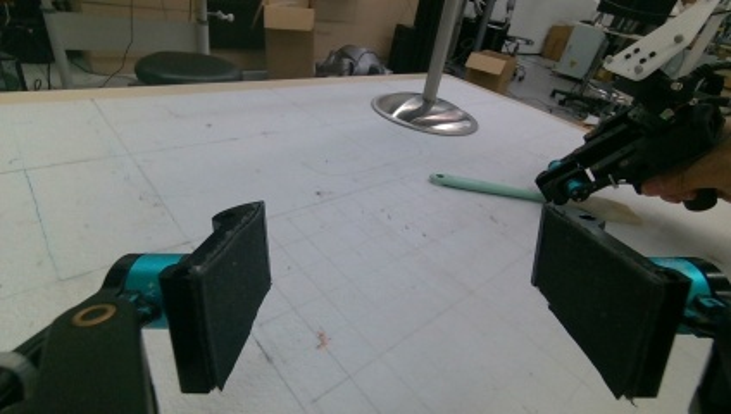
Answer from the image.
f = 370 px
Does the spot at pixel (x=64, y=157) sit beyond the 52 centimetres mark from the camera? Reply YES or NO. NO
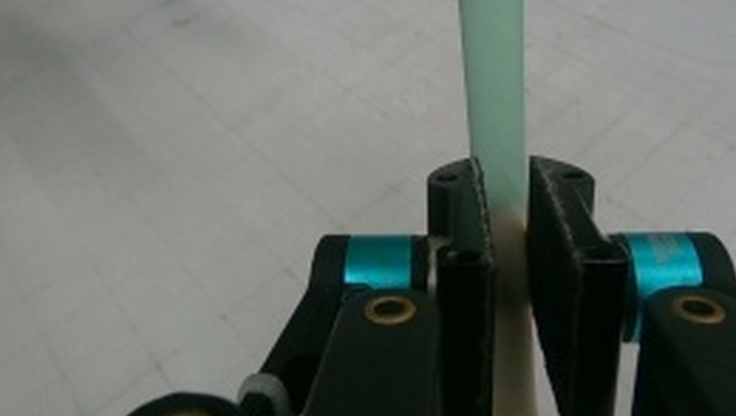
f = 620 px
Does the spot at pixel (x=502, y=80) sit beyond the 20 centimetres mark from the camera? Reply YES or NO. NO
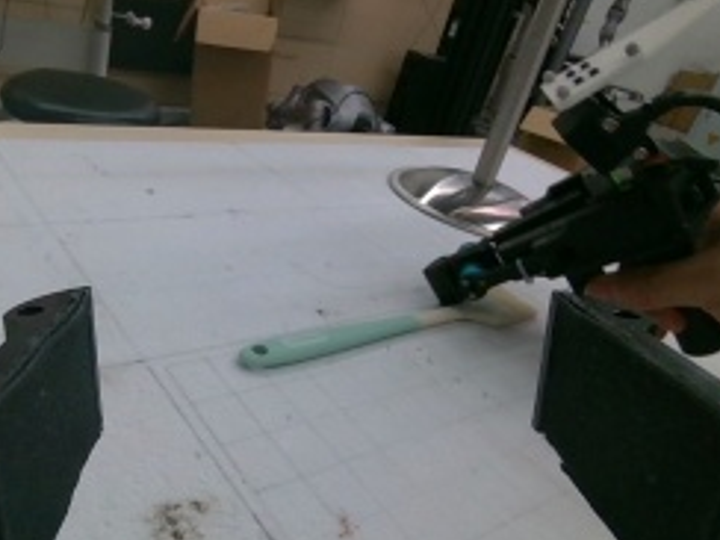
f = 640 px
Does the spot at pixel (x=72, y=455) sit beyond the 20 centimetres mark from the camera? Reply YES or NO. NO
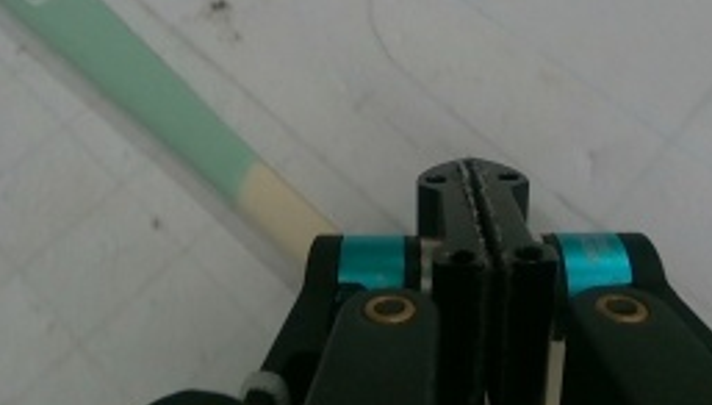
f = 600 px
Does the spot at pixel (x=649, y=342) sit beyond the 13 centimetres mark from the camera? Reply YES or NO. NO
